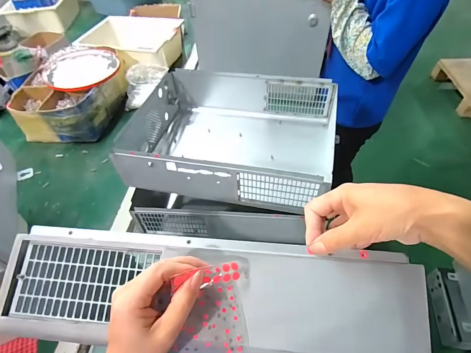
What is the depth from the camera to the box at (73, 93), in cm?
92.2
